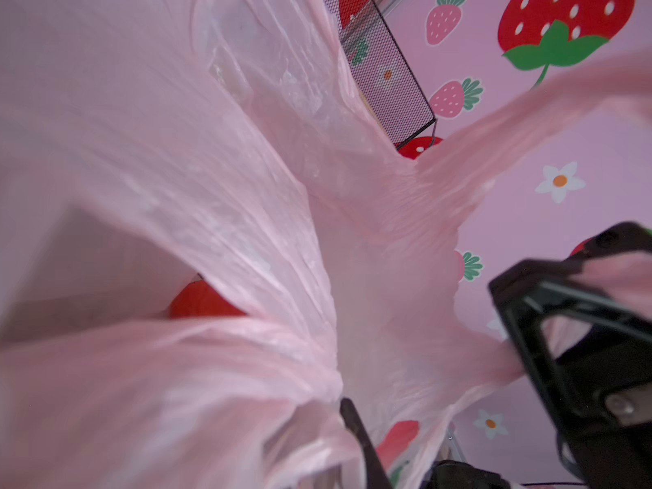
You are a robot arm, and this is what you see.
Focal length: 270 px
**Check if the spot at x=532, y=324 is closer to camera than the spot at x=525, y=446. Write 1 for yes and 0 for no.**
1

**For the spot at x=527, y=358 and the spot at x=588, y=145, whose distance to the camera is larger? Use a full sentence.**
Measured from the camera, the farther of the spot at x=527, y=358 and the spot at x=588, y=145 is the spot at x=588, y=145.

**please estimate depth for the spot at x=362, y=417
Use a full sentence.**
Looking through the camera, the spot at x=362, y=417 is about 21.3 centimeters away.

